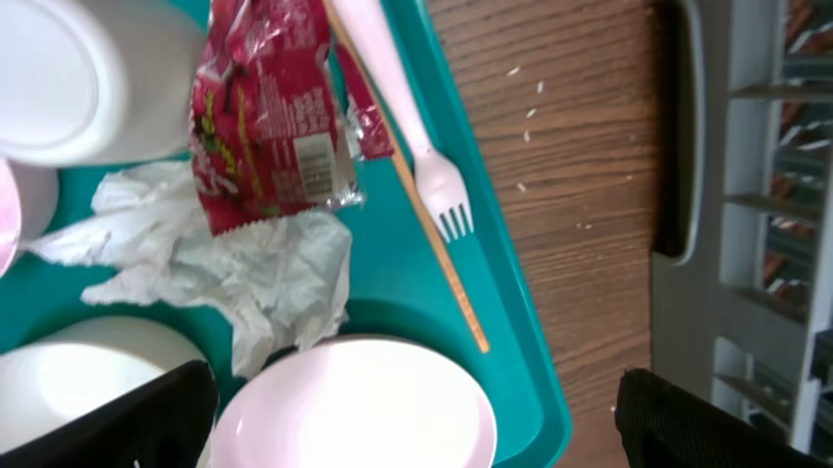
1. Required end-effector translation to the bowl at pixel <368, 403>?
left: 0.033 m / down: 0.157 m / forward: 0.137 m
